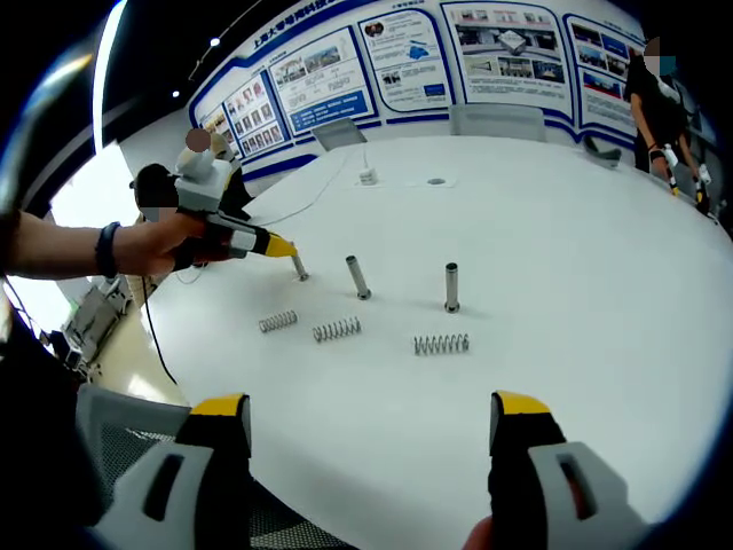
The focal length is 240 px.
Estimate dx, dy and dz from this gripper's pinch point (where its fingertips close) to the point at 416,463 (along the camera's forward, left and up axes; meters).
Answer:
(0.019, -0.030, -0.076)

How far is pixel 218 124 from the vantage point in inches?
103.32

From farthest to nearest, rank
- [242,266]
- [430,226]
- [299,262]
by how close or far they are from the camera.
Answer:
[242,266]
[430,226]
[299,262]

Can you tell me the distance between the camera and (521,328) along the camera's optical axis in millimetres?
204

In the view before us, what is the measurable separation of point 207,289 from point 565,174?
894 millimetres

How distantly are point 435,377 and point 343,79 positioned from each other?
8.511ft

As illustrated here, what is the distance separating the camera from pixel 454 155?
635mm

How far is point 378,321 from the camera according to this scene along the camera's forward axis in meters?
0.26

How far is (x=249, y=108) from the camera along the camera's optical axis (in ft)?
7.49

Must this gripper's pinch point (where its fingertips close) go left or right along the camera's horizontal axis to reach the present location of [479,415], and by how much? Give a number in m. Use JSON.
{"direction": "right", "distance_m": 0.083}

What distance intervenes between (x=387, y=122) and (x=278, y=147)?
1.55 m

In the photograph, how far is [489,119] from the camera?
75.5 cm

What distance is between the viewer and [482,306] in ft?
0.78

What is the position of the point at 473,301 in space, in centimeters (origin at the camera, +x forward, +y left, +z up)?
(24.5, -11.1, -2.0)

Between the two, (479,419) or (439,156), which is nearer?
(479,419)

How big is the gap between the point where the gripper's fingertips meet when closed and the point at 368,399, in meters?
0.08

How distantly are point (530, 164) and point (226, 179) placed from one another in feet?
2.30

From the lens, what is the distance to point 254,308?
1.080ft

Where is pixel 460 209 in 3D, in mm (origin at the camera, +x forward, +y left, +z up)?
(388, -157, 130)

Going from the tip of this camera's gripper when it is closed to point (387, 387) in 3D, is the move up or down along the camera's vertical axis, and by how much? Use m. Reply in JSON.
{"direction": "down", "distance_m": 0.031}

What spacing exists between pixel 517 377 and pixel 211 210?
0.35 metres

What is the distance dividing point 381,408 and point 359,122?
254.8cm

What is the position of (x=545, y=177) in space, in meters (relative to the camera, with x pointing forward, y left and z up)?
(0.432, -0.426, 0.260)

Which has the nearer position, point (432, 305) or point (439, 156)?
point (432, 305)

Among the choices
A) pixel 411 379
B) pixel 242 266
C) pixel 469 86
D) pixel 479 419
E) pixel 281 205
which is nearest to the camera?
pixel 479 419

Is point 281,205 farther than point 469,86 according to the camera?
No

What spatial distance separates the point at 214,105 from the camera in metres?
2.38
